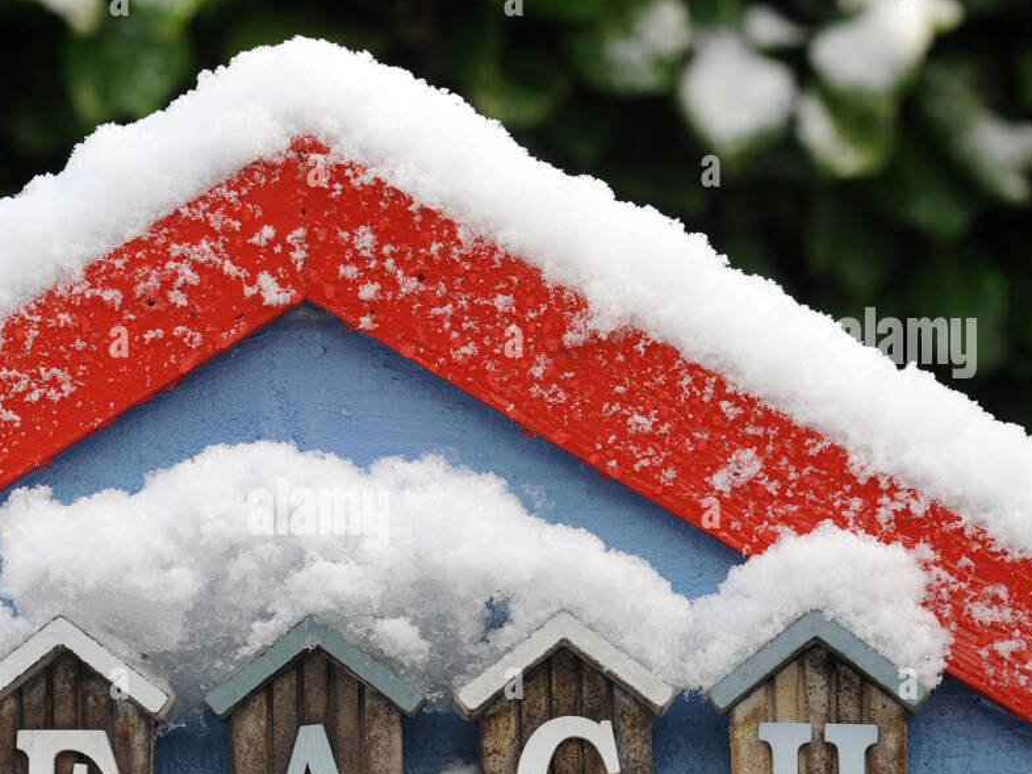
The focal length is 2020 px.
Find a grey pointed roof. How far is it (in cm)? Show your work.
Position in the image: (797, 644)
Edges: (705, 693), (920, 682)
Size in the image = √((920 − 705)² + (693 − 682)²) = 215 px
Real size ≈ 6.8 cm
Depth = focal length × real size ÷ size in the image = 2020 × 6.8 ÷ 215 = 63.9 cm
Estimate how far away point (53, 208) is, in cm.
66.1
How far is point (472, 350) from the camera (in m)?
0.656
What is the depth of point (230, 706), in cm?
63.9
